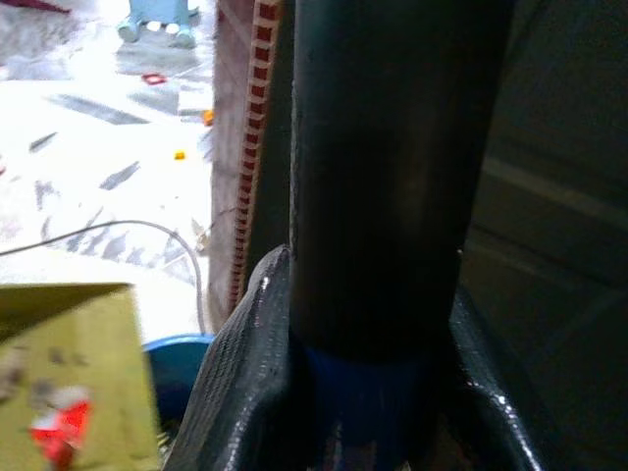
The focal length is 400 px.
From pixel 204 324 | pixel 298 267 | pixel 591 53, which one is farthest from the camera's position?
pixel 204 324

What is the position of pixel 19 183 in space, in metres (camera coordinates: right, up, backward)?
(-0.801, 0.128, -1.084)

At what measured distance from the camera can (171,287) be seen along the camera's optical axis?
0.963 meters

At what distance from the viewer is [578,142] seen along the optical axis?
0.393 meters

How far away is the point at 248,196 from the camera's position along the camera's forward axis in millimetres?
510

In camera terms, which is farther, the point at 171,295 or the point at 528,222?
the point at 171,295

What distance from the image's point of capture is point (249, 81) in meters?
0.398

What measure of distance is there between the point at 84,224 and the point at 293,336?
1.140 metres

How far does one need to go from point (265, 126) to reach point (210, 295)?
0.573 m

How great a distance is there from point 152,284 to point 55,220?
324 millimetres

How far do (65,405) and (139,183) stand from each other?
778mm

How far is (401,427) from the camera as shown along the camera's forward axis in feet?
0.209

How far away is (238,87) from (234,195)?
0.150 meters

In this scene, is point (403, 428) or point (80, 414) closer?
point (403, 428)

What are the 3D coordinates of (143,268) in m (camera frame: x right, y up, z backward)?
(-0.418, -0.094, -0.981)

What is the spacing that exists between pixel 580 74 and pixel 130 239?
0.995m

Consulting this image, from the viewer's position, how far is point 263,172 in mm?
480

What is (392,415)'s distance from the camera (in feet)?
0.204

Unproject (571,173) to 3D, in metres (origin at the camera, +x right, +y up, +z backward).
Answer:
(0.269, 0.059, -0.414)

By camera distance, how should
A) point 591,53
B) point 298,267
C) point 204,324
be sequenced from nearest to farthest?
point 298,267, point 591,53, point 204,324

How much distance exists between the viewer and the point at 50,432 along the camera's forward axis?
48.1 cm

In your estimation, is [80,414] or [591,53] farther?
[80,414]

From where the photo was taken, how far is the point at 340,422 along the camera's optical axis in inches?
2.46
